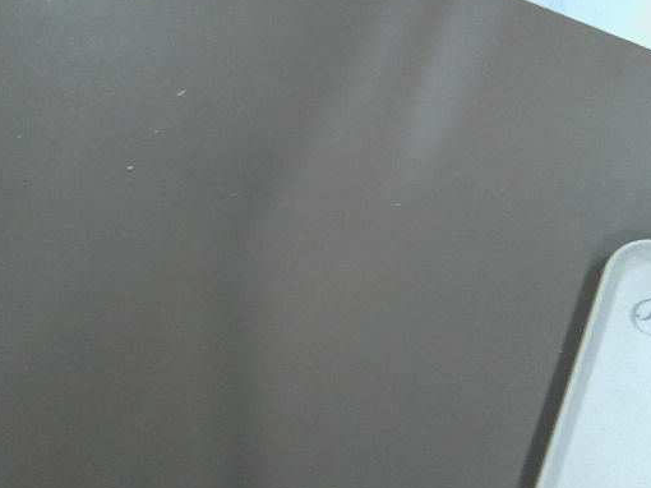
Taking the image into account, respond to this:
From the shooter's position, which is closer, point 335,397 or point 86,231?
point 335,397

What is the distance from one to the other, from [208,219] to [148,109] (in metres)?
0.104

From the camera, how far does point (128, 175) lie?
434 mm

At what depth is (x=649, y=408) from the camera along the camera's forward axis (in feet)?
1.308

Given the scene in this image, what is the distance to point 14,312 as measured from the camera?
400 millimetres

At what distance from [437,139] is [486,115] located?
4.5 centimetres

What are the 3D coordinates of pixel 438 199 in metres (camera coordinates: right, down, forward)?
(0.082, -0.032, 0.437)

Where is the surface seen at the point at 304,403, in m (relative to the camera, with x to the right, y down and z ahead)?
(-0.014, 0.104, 0.390)

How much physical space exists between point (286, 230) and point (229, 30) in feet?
0.585

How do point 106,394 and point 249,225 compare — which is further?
point 249,225

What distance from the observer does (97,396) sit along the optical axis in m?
0.385

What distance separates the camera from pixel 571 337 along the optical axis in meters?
0.411

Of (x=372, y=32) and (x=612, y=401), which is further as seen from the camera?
(x=372, y=32)

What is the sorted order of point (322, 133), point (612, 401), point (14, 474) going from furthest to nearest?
point (322, 133) > point (612, 401) > point (14, 474)

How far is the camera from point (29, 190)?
0.427m

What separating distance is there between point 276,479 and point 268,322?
99 mm

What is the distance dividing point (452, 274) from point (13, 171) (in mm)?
330

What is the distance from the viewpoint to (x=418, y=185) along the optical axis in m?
0.440

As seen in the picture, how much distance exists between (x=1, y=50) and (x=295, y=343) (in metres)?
0.333

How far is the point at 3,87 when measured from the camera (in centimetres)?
45.3

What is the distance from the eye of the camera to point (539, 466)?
0.385 m

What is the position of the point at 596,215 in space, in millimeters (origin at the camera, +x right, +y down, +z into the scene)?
(196, -21, 439)

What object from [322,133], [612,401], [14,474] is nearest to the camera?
[14,474]
